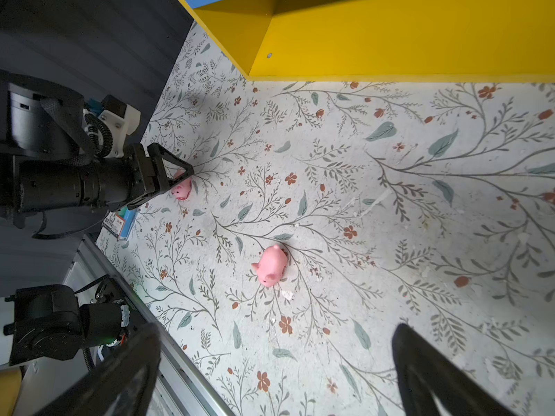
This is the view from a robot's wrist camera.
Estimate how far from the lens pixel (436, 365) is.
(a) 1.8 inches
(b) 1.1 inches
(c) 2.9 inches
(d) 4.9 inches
c
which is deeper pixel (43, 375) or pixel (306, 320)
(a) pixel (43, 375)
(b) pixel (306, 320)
a
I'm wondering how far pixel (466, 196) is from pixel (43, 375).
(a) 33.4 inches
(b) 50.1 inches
a
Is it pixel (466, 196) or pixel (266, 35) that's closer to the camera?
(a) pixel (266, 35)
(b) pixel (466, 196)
b
